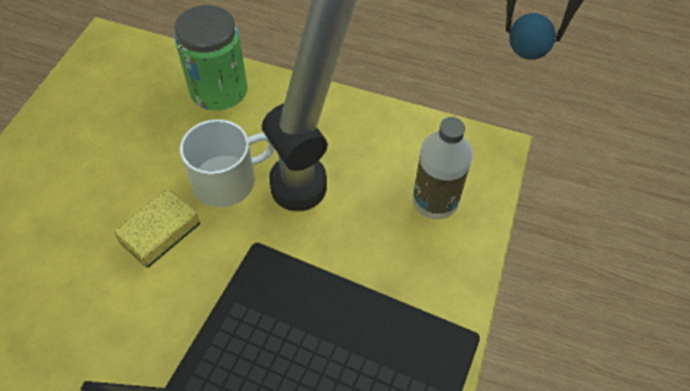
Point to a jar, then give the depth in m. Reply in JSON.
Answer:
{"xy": [211, 56], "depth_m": 0.887}

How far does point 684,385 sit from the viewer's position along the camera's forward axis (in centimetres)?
161.2

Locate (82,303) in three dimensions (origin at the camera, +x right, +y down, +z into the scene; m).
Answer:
(-0.309, 0.127, 0.827)

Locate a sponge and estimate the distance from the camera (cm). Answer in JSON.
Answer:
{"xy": [157, 227], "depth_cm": 84.9}

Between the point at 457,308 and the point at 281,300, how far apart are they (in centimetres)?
21.5

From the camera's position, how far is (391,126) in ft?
3.20

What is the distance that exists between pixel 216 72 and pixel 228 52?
0.04 m

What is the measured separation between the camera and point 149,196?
0.91 meters

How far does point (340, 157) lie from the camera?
0.94 metres

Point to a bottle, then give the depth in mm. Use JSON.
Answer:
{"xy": [442, 170], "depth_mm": 796}

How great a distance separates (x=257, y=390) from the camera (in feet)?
2.49

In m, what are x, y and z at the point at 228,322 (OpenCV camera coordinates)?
(-0.134, 0.147, 0.801)

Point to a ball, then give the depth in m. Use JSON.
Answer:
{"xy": [532, 36], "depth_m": 0.914}

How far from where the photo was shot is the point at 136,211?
0.90 metres

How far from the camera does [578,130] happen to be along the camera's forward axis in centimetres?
203.2

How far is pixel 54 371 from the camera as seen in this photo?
784mm

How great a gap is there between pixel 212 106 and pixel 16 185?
0.27 metres
